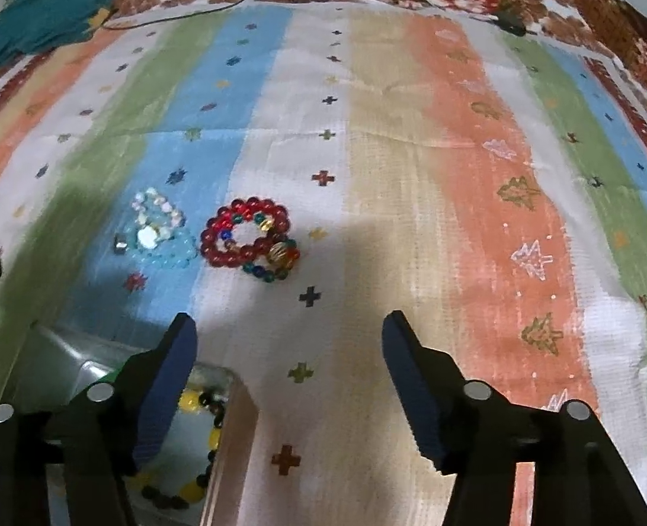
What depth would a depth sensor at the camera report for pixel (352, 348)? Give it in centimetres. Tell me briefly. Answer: Pixel (352, 348) sits about 23.8 cm away.
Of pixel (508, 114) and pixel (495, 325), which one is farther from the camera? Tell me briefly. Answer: Pixel (508, 114) is the more distant one.
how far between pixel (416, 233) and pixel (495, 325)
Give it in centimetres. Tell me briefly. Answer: ~9.7 cm
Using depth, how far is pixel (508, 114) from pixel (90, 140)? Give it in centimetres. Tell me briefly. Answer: ~51.2 cm
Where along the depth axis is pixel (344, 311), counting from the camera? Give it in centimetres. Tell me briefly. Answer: It's roughly 25.2 cm from the lens.
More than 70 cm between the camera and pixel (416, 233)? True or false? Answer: False
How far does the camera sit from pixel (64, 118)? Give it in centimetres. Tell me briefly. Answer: Depth: 37.9 cm.
